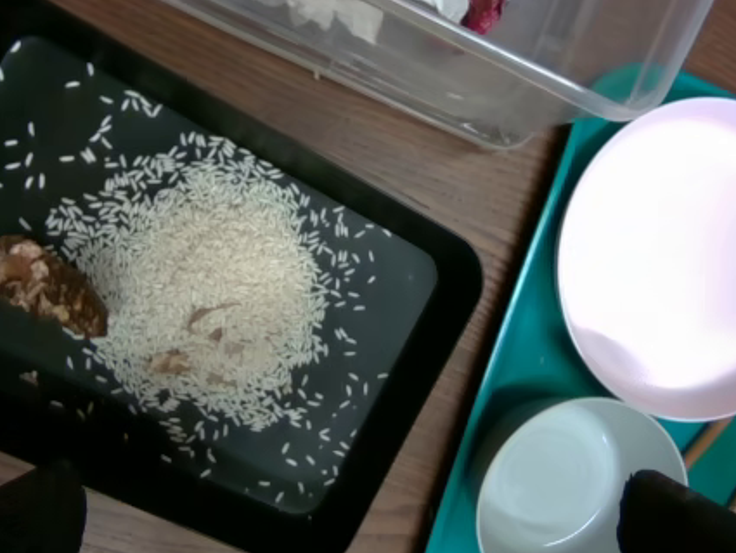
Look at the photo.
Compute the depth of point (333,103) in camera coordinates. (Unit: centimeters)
30.3 cm

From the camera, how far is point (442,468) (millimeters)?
327 mm

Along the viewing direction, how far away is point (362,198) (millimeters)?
299 mm

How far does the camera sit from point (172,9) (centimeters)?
28.4 cm

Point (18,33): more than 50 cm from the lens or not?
nope

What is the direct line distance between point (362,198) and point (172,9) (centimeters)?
13.5 cm

